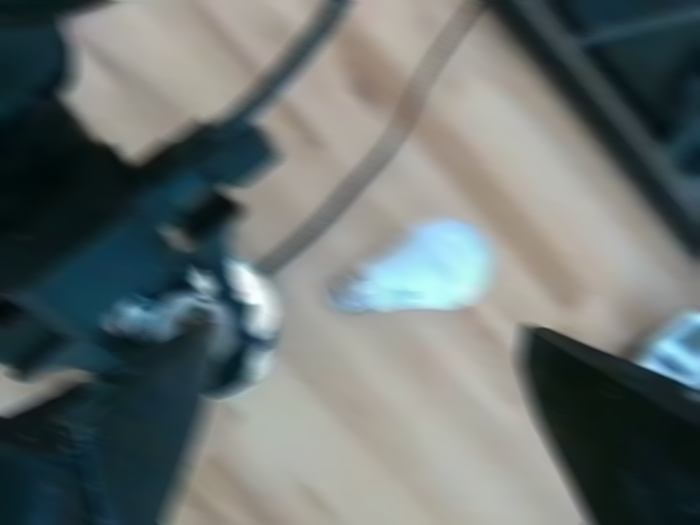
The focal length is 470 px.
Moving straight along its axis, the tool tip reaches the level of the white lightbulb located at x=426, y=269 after 19cm.
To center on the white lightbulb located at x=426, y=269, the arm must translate right.
